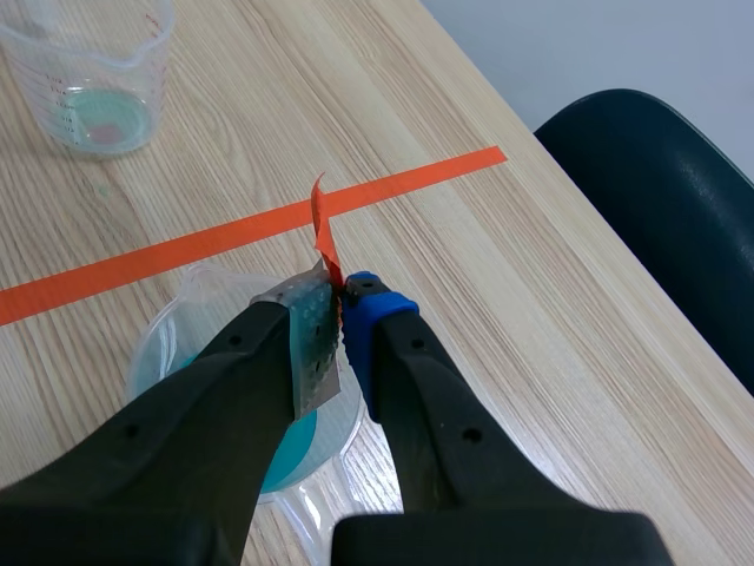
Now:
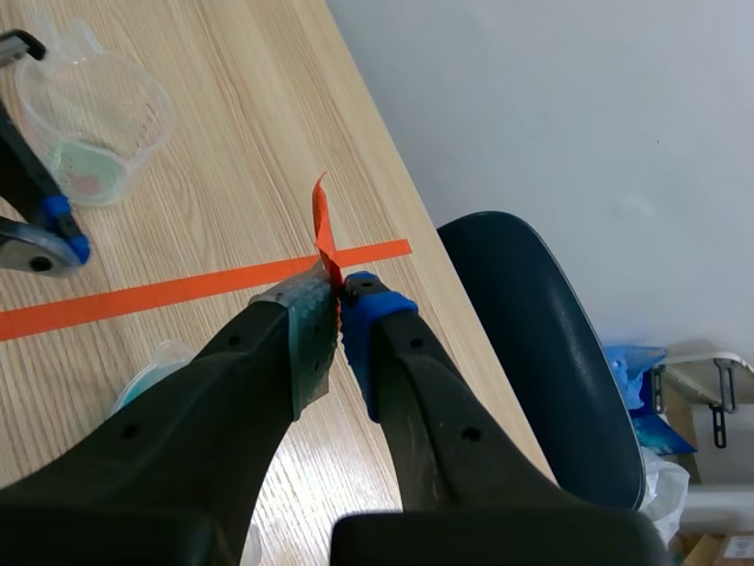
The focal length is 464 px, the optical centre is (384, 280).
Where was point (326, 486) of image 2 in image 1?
hidden
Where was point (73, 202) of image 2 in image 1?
[94, 153]
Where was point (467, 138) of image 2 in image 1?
[541, 51]
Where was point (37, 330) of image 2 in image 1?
[70, 299]
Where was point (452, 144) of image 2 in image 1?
[526, 63]
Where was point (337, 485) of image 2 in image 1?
hidden
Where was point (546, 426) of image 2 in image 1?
[731, 345]
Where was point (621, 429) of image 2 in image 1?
out of view
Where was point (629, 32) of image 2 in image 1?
out of view
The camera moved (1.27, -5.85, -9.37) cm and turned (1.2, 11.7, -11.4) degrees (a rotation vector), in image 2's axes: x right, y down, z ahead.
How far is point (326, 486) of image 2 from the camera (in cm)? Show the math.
Same point in image 1: hidden, so can't triangulate
Depth ≈ 38.4 cm
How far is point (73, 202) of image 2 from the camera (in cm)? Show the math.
Same point in image 1: (94, 153)
Lens distortion: small
Corrected for the turn = (94, 153) rotated by (-1.2, -11.7, 11.4) degrees = (-18, 70)
Parallax in y = 70 − 202 = -132 px
Pixels from centre = 70 − 280 = -210 px
Depth = (focal length × move down − pixels from centre × move ahead) ÷ parallax = (464 × (-5.85) − (-210) × (-9.37)) ÷ (-132) = (-2714.4 − 1967.7) ÷ (-132) = -4682.1 ÷ (-132) = 35.5 cm
